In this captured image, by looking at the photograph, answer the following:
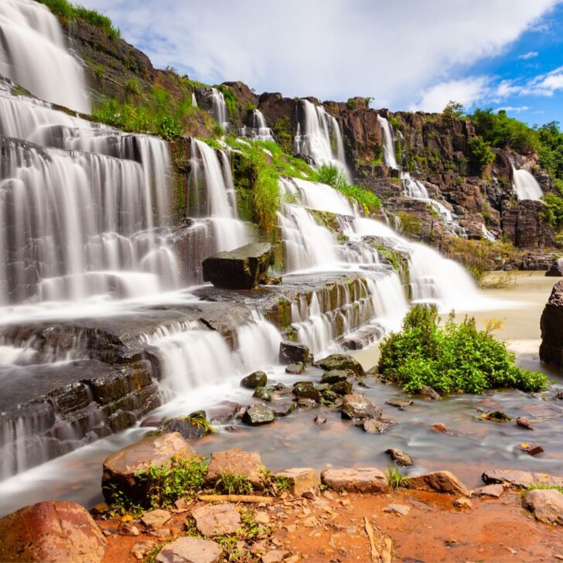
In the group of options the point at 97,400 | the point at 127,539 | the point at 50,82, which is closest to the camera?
the point at 127,539

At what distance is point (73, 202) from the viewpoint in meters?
9.06

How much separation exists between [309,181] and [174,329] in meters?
17.5

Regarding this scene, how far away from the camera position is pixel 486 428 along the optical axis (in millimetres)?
4523

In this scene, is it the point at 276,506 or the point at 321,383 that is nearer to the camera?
the point at 276,506

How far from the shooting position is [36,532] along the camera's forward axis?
2379 millimetres

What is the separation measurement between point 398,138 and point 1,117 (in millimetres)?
36135

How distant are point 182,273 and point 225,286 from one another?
139 cm

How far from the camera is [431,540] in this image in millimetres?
2529

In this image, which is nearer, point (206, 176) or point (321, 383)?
point (321, 383)

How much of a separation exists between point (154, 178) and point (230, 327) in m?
5.95

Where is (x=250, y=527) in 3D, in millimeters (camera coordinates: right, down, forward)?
(-210, 1644, 2662)

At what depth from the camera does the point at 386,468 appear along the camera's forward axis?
372 centimetres

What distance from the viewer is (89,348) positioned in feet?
17.8

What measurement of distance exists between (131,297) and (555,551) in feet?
27.5

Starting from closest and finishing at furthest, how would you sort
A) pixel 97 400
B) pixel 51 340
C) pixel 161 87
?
pixel 97 400 → pixel 51 340 → pixel 161 87

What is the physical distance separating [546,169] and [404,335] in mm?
48876

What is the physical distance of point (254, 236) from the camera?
12195 mm

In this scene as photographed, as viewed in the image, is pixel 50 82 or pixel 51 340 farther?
pixel 50 82

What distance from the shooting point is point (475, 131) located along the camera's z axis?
4600 cm

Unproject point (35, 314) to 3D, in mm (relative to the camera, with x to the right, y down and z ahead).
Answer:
(-4423, 592, 7164)

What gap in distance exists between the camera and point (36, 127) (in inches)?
442

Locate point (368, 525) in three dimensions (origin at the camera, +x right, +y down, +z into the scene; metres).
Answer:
(0.59, 1.65, 2.70)
